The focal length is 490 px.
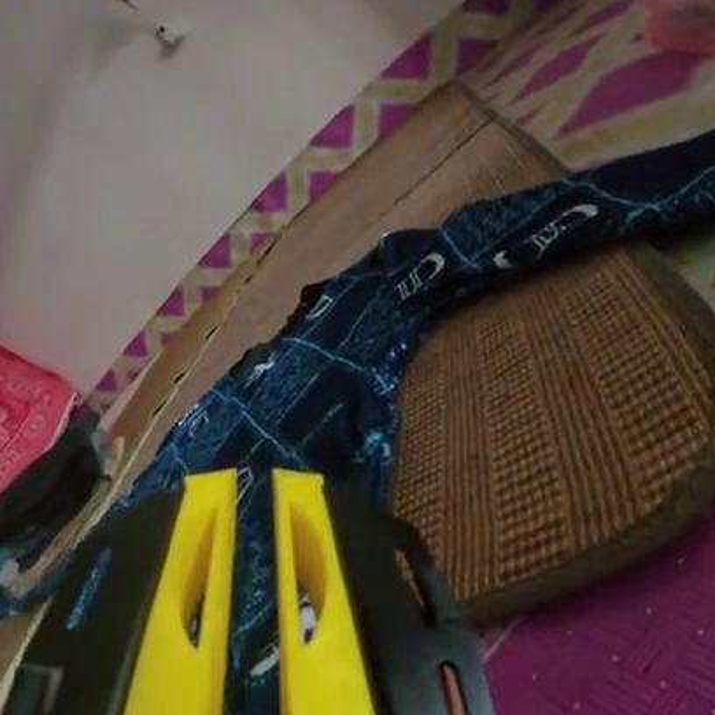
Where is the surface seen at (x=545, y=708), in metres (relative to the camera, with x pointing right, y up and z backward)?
(0.089, -0.142, -0.172)

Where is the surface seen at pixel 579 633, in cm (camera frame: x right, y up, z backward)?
(10.5, -11.5, -19.0)

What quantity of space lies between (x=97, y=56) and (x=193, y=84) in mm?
546

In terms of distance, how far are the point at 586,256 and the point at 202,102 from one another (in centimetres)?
234.6

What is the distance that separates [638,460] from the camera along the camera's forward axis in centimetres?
22.4

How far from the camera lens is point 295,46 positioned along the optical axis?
2.06 meters

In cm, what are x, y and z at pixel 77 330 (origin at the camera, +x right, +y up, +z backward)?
(-184.8, 25.2, -300.6)

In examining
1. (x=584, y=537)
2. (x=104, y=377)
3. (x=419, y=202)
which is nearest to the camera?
(x=584, y=537)

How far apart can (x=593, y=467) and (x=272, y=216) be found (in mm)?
2419

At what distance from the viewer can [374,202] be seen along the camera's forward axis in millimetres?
1208

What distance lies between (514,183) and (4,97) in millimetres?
2922

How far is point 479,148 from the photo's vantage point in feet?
2.78

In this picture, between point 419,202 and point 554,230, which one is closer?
point 554,230

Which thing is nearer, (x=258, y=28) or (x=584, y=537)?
(x=584, y=537)

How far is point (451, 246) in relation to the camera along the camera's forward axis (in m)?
0.58

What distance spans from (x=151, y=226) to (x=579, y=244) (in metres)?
2.62

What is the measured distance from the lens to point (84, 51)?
207.7 cm

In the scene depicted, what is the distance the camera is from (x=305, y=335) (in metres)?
0.77

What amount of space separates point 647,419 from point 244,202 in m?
2.48

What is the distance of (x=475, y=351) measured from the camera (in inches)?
16.33

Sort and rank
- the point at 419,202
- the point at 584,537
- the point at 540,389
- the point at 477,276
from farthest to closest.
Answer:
the point at 419,202 → the point at 477,276 → the point at 540,389 → the point at 584,537

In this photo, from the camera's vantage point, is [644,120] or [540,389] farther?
[644,120]

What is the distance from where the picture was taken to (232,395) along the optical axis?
0.83m
